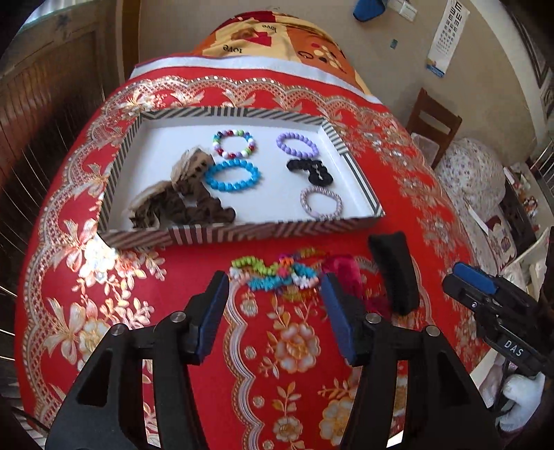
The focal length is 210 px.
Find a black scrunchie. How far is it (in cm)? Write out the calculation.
Position in the image: (309, 170)
Opposite edges: (293, 159), (332, 182)
Apparent size = √((332 − 293)² + (182 − 159)²) = 45 px
True size ≈ 6.5 cm
Depth = focal length × true size ÷ apparent size = 210 × 6.5 ÷ 45 = 30.3 cm
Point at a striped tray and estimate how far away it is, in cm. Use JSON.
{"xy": [242, 231], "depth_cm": 20.3}
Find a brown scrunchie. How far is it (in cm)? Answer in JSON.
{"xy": [180, 204], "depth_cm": 20.6}
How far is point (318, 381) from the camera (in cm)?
16.5
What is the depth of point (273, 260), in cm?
22.3
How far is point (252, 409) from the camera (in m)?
0.14
